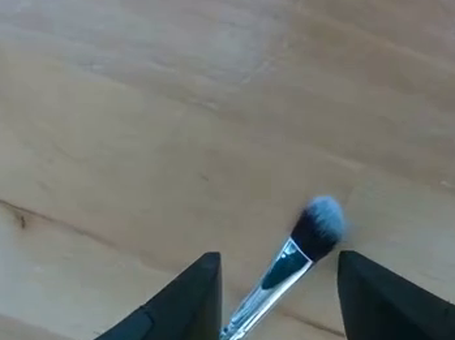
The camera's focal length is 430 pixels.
From the hand camera, give the brush at column 318, row 231's vertical offset from the gripper centerline. Answer in cm. A rough figure will do. 1 centimeter up.
